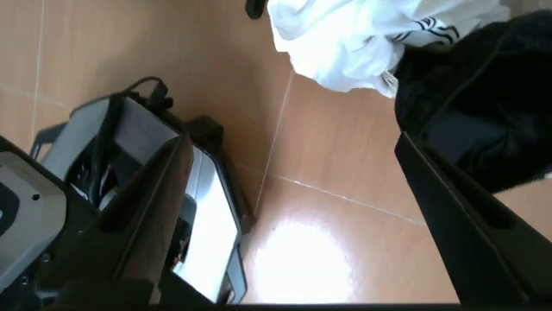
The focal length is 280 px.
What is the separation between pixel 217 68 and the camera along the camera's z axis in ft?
2.498

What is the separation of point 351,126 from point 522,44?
1.354 feet

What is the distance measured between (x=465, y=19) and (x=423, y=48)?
0.099 m

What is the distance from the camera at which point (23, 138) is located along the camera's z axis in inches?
37.91

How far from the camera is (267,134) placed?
2.467 feet

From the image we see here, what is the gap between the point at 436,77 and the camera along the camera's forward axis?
33.3 centimetres

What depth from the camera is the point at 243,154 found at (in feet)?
2.548

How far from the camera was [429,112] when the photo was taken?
320 millimetres

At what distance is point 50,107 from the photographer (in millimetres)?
921

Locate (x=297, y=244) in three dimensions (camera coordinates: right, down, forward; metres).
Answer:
(0.064, 0.243, 0.773)

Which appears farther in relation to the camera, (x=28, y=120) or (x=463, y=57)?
(x=28, y=120)

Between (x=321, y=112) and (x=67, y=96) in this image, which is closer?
(x=321, y=112)

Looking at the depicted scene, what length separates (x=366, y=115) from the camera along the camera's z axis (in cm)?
68.6

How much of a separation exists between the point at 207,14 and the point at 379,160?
1.931ft

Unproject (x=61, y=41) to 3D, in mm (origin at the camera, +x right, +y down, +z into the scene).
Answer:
(-670, -363, 874)

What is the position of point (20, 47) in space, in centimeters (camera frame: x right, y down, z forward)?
(-84.0, -35.8, 91.9)

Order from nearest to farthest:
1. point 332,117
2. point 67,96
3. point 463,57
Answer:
point 463,57, point 332,117, point 67,96

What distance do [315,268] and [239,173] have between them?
0.334 m

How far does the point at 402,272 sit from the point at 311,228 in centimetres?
25.3

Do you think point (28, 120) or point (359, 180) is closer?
point (359, 180)

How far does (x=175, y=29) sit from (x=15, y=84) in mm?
638

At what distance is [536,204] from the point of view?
0.628 meters

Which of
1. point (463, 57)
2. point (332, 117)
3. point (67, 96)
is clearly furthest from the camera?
point (67, 96)
